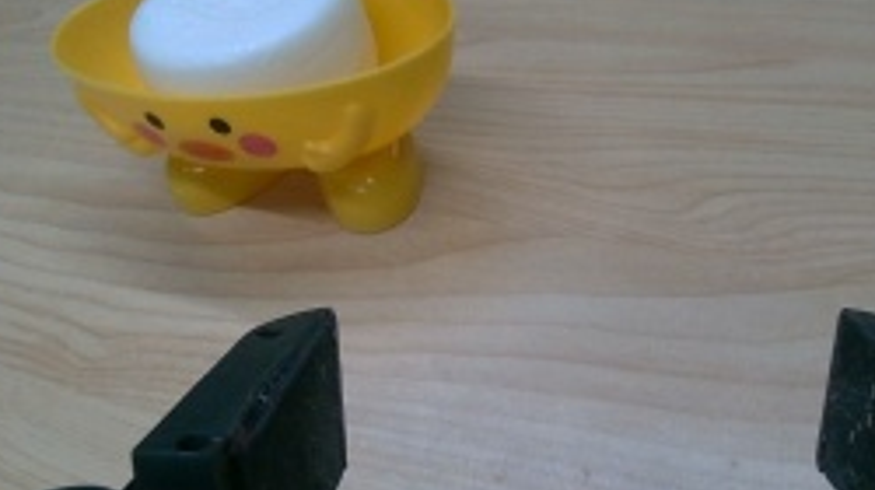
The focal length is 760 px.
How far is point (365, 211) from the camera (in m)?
0.23
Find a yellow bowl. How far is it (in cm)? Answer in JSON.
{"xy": [327, 127], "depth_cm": 19.7}
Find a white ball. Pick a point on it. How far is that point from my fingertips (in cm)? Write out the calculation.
Where the fingertips would meet: at (580, 376), depth ≈ 11.2 cm
White ball: at (250, 26), depth ≈ 19.9 cm
Forward = object depth - fingertip depth = 19.9 - 11.2 = 8.7 cm
Right of the fingertips ≈ -8.0 cm
Down from the fingertips ≈ -8.7 cm
Straight-line distance = sqrt(forward^2 + right^2 + down^2) = sqrt(8.7^2 + (-8.0)^2 + (-8.7)^2) = 14.7 cm
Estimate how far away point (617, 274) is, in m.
0.21
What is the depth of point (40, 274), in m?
0.24
